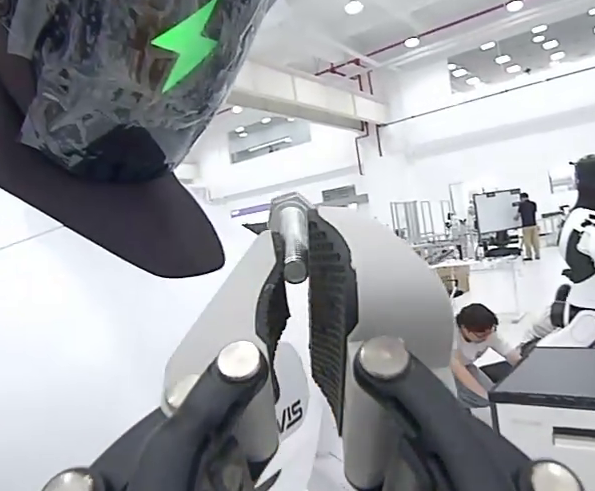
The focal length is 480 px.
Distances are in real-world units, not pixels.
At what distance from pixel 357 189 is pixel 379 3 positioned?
8.539 ft

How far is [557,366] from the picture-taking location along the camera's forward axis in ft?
3.583

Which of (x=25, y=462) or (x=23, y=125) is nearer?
(x=25, y=462)

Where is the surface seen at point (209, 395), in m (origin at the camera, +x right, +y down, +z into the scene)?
(-0.015, 0.025, 0.083)

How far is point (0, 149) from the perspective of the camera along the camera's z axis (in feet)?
0.993

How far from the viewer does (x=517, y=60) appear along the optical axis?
648.7 cm

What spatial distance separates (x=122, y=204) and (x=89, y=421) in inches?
5.47

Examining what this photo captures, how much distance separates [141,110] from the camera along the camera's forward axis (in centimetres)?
29.3

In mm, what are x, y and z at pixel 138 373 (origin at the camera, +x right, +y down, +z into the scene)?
(-82, 66, 254)

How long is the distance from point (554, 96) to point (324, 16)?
10.809 feet

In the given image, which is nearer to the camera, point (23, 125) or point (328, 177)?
point (23, 125)

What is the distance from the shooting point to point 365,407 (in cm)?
8.7

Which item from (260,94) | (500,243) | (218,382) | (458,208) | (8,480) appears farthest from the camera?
(458,208)

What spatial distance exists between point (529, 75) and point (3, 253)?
741.7 cm

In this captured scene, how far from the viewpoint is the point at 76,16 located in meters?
0.256

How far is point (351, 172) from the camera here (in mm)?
7128

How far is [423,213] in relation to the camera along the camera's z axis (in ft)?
22.683

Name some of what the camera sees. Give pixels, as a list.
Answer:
- small threaded metal bolt (294, 240)
